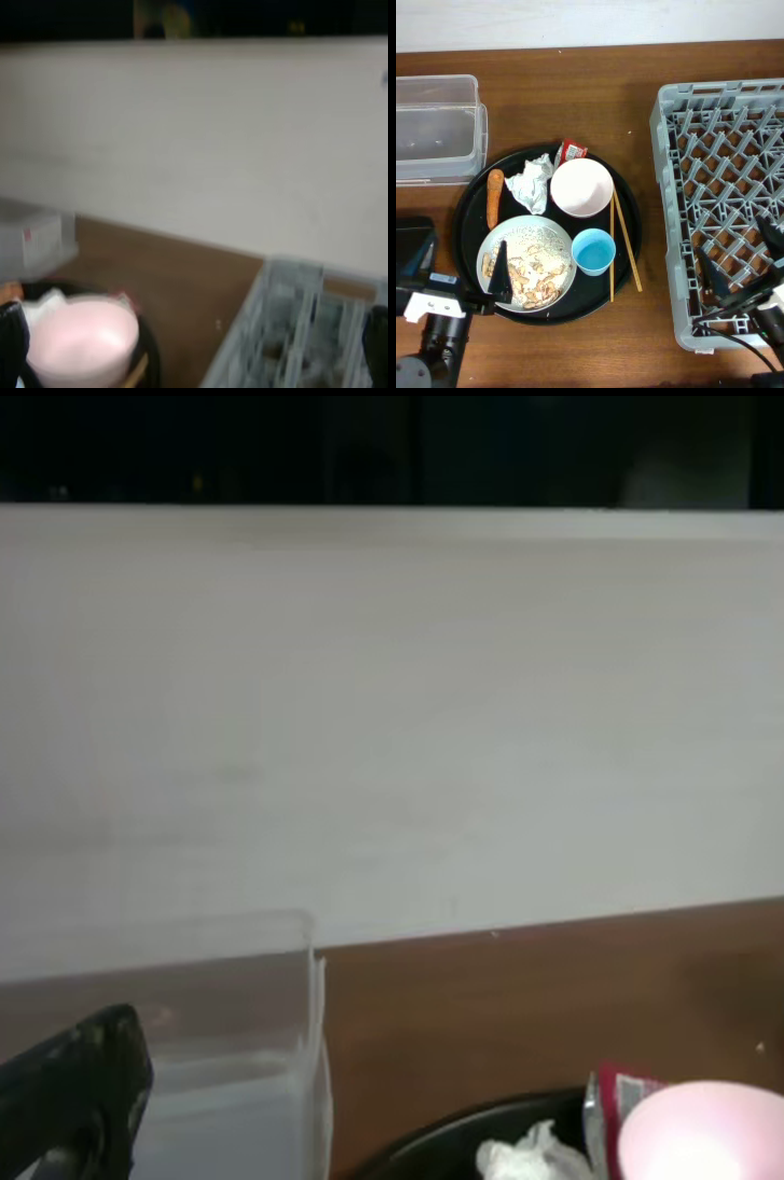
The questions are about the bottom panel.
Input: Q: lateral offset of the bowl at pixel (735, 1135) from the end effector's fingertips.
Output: Roughly 12.9 cm to the right for the bowl at pixel (735, 1135).
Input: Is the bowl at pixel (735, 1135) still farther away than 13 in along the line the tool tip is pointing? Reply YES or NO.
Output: NO
